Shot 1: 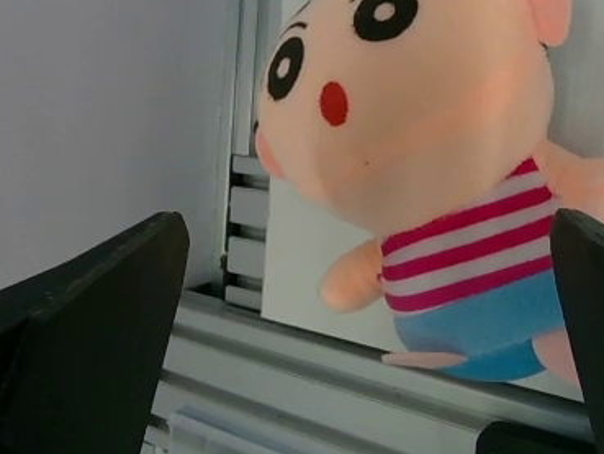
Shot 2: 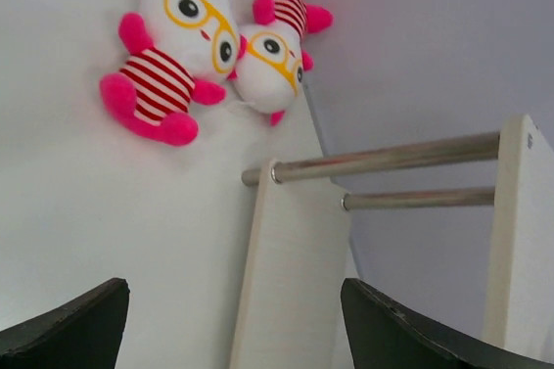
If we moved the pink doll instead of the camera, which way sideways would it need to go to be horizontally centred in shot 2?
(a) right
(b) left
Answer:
a
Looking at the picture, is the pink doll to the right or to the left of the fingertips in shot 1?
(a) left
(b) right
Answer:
b
